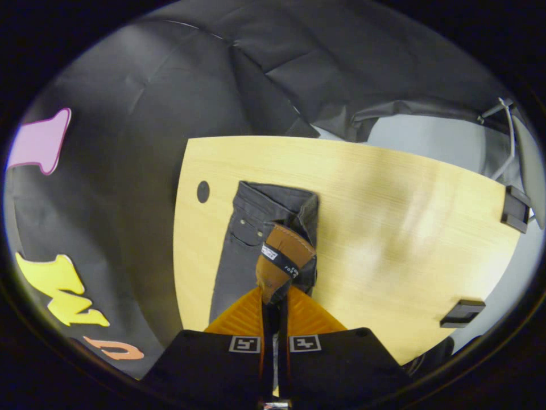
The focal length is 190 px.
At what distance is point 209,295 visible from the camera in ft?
1.380

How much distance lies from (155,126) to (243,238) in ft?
1.305

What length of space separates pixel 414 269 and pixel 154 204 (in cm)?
59.3

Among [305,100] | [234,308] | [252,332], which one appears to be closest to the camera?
[252,332]

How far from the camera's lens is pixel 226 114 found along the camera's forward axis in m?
0.473

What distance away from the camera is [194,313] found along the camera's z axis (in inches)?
19.86

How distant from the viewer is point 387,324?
181mm

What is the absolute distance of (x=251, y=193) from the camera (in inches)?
11.99

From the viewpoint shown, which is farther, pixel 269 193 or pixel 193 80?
pixel 193 80

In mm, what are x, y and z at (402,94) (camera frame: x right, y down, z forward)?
(643, -631, 578)

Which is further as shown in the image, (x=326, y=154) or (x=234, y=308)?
(x=326, y=154)

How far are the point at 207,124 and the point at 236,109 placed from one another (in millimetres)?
107

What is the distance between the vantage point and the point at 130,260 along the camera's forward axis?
1.332 feet

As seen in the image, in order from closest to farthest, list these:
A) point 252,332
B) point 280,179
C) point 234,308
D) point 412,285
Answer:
1. point 252,332
2. point 234,308
3. point 412,285
4. point 280,179

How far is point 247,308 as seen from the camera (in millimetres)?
97

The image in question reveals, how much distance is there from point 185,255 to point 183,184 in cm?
23.0

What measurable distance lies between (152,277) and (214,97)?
67.6cm

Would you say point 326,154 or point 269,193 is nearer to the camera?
point 326,154

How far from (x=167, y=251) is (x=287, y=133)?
79.1cm

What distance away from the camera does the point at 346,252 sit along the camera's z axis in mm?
232

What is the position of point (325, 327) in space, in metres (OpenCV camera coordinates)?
(0.028, 0.075, 0.076)

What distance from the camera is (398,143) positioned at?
0.749 m

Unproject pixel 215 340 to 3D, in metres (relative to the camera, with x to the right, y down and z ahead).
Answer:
(-0.026, 0.070, 0.059)
